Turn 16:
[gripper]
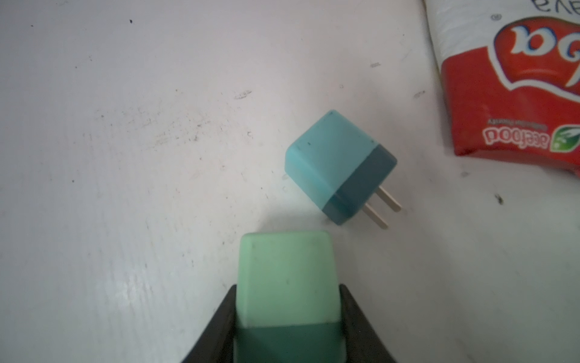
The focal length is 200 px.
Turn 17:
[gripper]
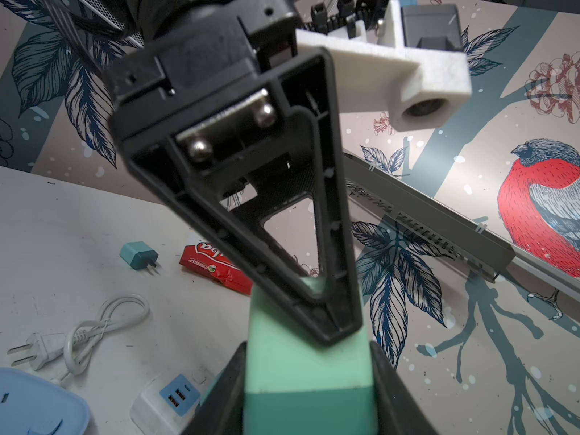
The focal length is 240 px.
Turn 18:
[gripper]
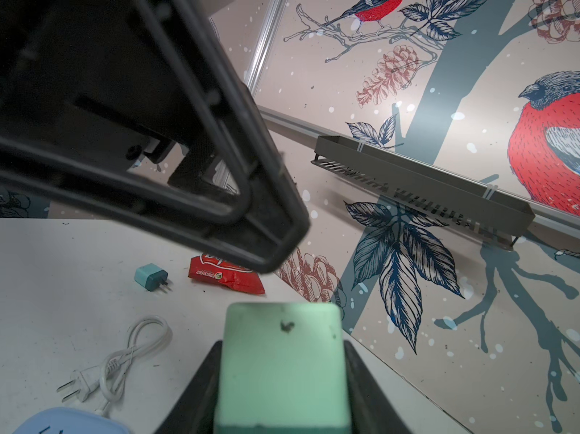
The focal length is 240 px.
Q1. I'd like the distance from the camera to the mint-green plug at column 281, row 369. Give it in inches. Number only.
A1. 3.0

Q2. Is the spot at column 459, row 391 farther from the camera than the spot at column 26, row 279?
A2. Yes

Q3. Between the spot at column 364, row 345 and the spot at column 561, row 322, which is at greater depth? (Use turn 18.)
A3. spot at column 364, row 345

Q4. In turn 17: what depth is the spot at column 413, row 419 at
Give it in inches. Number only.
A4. 2.3

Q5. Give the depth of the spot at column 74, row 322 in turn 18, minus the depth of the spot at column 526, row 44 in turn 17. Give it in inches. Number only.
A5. -8.0

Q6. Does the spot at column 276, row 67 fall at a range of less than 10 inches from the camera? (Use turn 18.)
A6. No

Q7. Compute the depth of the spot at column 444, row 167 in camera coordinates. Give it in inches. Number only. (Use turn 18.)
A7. 22.7

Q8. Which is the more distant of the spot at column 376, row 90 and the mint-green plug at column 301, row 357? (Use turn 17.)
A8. spot at column 376, row 90

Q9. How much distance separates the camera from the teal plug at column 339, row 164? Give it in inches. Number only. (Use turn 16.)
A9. 3.9

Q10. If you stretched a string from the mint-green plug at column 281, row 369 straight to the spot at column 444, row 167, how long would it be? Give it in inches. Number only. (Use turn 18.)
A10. 25.0

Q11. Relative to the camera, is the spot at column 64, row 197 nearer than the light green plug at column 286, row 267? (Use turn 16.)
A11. No

